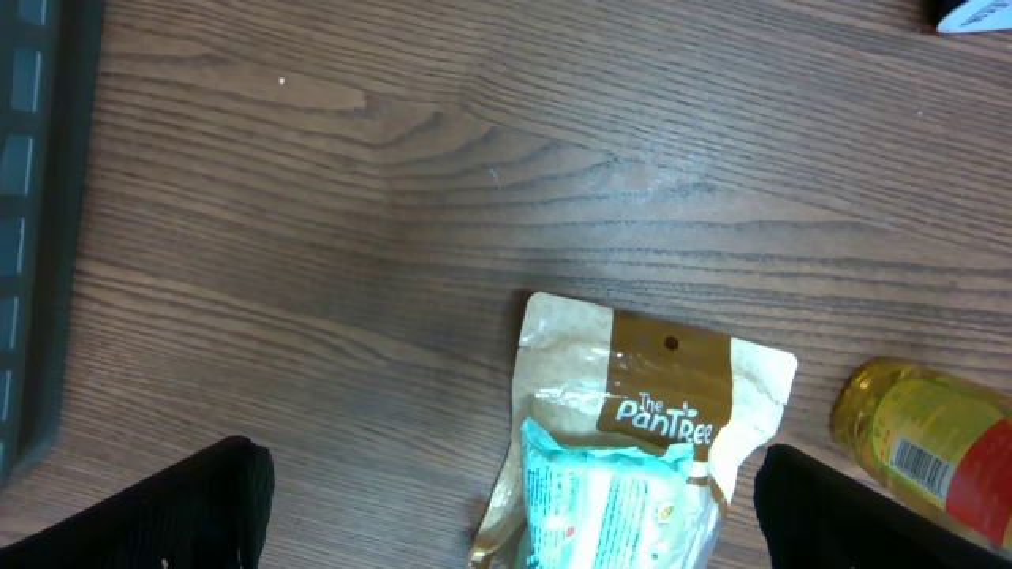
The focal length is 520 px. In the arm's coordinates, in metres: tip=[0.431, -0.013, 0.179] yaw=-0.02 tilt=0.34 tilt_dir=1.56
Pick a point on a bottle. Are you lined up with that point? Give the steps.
Bottle: at (922, 424)
Going straight down, the gripper lands at: (506, 307)
Error right in the picture ≈ 0.188 m
Error up in the picture ≈ -0.042 m
Picture right, in the arm's axes = (cos(yaw), sin(yaw)) = (cos(-0.02), sin(-0.02)) = (1.000, -0.020)
Picture up, in the arm's axes = (-sin(yaw), cos(yaw)) = (0.020, 1.000)
Move = error right × picture right + error up × picture up = 0.188 × (1.000, -0.020) + (-0.042) × (0.020, 1.000) = (0.187, -0.046) m
Target = tip + move = (0.431, -0.013) + (0.187, -0.046) = (0.618, -0.059) m
Distance to move = √(0.187² + (-0.046)²) = 0.193 m
Lined up (within 0.02 m)? 0.193 ≥ 0.02, so no
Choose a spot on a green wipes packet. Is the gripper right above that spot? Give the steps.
Green wipes packet: at (609, 520)
Going straight down, the gripper lands at: (506, 307)
Error right in the picture ≈ 0.048 m
Error up in the picture ≈ -0.088 m
Picture right, in the arm's axes = (cos(yaw), sin(yaw)) = (cos(-0.02), sin(-0.02)) = (1.000, -0.020)
Picture up, in the arm's axes = (-sin(yaw), cos(yaw)) = (0.020, 1.000)
Move = error right × picture right + error up × picture up = 0.048 × (1.000, -0.020) + (-0.088) × (0.020, 1.000) = (0.046, -0.089) m
Target = tip + move = (0.431, -0.013) + (0.046, -0.089) = (0.477, -0.102) m
Distance to move = √(0.046² + (-0.089)²) = 0.100 m
Lined up (within 0.02 m)? 0.100 ≥ 0.02, so no
